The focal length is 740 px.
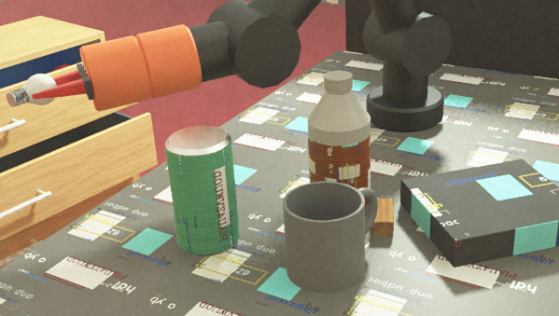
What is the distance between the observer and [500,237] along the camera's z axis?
0.720m

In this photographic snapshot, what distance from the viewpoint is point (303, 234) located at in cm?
67.6

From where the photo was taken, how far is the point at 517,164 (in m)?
0.842

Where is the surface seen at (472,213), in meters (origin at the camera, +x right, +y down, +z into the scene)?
(0.197, 0.057, 0.751)

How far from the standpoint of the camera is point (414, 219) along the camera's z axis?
0.802 meters

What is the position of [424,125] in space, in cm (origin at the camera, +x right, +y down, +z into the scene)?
(19.8, -4.5, 100.7)

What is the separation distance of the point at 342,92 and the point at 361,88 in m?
0.421

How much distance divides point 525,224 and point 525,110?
37.3cm

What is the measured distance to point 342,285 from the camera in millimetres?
697

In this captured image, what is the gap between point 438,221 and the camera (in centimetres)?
74.2

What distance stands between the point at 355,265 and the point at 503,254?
155mm

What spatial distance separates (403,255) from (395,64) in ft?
1.092

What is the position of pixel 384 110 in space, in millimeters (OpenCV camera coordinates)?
(144, -65, 1006)

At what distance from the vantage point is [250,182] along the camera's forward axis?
35.65 inches

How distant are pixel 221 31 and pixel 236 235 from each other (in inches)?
8.98

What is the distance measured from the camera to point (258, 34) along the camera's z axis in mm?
807

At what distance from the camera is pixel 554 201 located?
2.505 ft
